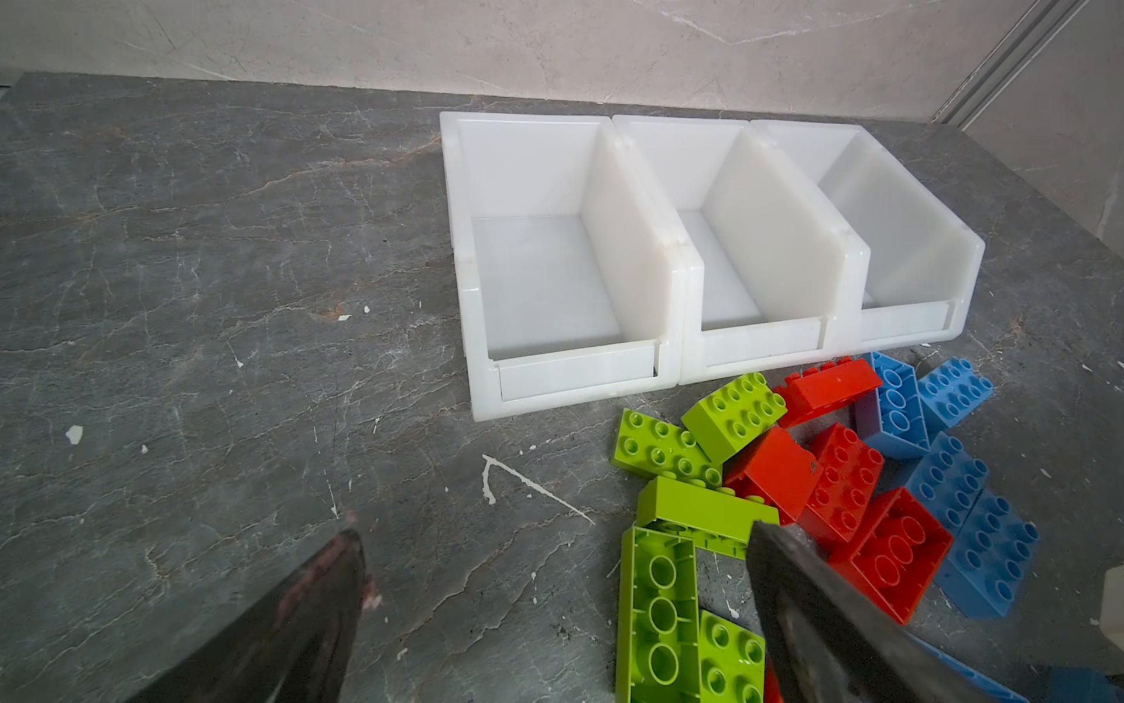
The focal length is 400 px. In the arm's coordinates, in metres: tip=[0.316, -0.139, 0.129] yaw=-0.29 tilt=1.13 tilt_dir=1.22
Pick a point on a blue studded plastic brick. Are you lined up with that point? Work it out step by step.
Blue studded plastic brick: pixel (887, 411)
Where the gripper would land if lowered straight down: (524, 613)
Error right in the image ≈ 0.234 m
Error up in the image ≈ 0.103 m
Image right, in the arm's axes = (cos(yaw), sin(yaw)) = (cos(-0.29), sin(-0.29)) = (0.958, -0.286)
Image up, in the arm's axes = (-sin(yaw), cos(yaw)) = (0.286, 0.958)
Move = error right × image right + error up × image up = 0.234 × (0.958, -0.286) + 0.103 × (0.286, 0.958) = (0.254, 0.032) m
Goal = tip + move = (0.316, -0.139) + (0.254, 0.032) = (0.570, -0.107) m
Distance to move = √(0.254² + 0.032²) = 0.256 m
Lined up (within 0.02 m)? 0.256 ≥ 0.02, so no
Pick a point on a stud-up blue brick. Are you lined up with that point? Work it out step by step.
Stud-up blue brick: pixel (985, 565)
Where the gripper would land if lowered straight down: (524, 613)
Error right in the image ≈ 0.253 m
Error up in the image ≈ 0.020 m
Image right, in the arm's axes = (cos(yaw), sin(yaw)) = (cos(-0.29), sin(-0.29)) = (0.958, -0.286)
Image up, in the arm's axes = (-sin(yaw), cos(yaw)) = (0.286, 0.958)
Move = error right × image right + error up × image up = 0.253 × (0.958, -0.286) + 0.020 × (0.286, 0.958) = (0.248, -0.053) m
Goal = tip + move = (0.316, -0.139) + (0.248, -0.053) = (0.564, -0.192) m
Distance to move = √(0.248² + (-0.053)²) = 0.254 m
Lined up (within 0.02 m)? 0.254 ≥ 0.02, so no
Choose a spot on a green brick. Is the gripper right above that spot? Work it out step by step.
Green brick: pixel (735, 413)
Where the gripper would land if lowered straight down: (524, 613)
Error right in the image ≈ 0.117 m
Error up in the image ≈ 0.089 m
Image right, in the arm's axes = (cos(yaw), sin(yaw)) = (cos(-0.29), sin(-0.29)) = (0.958, -0.286)
Image up, in the arm's axes = (-sin(yaw), cos(yaw)) = (0.286, 0.958)
Move = error right × image right + error up × image up = 0.117 × (0.958, -0.286) + 0.089 × (0.286, 0.958) = (0.138, 0.052) m
Goal = tip + move = (0.316, -0.139) + (0.138, 0.052) = (0.454, -0.087) m
Distance to move = √(0.138² + 0.052²) = 0.147 m
Lined up (within 0.02 m)? 0.147 ≥ 0.02, so no
